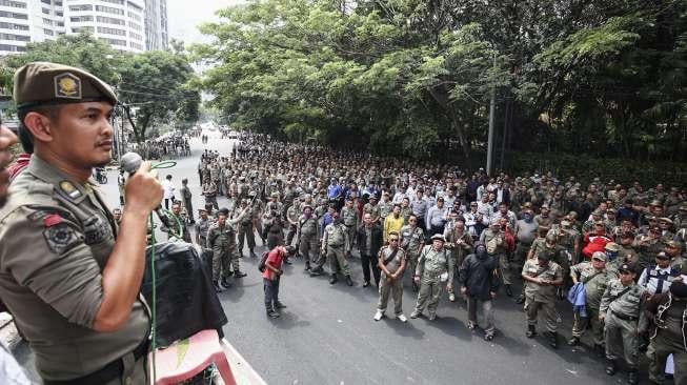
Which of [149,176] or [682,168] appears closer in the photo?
[149,176]

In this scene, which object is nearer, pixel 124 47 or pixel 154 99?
pixel 154 99

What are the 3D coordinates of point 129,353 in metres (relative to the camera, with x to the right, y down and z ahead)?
(-0.75, 0.56, 1.42)

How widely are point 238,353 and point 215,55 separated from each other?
802 inches

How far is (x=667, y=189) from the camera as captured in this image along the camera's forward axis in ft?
43.4

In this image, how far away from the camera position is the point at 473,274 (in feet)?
22.5

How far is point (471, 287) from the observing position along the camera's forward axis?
679 cm

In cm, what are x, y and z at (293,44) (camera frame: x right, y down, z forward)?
(-228, -667, 1827)

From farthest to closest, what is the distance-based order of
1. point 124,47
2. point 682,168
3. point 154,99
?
point 124,47 > point 154,99 > point 682,168

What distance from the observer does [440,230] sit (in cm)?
1048

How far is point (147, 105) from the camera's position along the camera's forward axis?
113 feet

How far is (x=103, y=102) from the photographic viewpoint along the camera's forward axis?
135cm

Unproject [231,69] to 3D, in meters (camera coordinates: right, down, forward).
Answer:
(-5.73, -6.30, 20.80)

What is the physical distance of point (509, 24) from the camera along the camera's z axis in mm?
14445

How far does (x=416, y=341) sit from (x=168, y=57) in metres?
36.7

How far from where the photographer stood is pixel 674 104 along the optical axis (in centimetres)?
1192

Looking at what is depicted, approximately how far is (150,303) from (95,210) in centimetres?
126

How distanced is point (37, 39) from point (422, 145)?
79.0 metres

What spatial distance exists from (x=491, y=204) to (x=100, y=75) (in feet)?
96.6

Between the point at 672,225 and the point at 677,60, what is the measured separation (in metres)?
6.53

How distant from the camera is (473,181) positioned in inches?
548

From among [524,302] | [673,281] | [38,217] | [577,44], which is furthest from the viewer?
[577,44]

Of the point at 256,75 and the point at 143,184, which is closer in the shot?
the point at 143,184
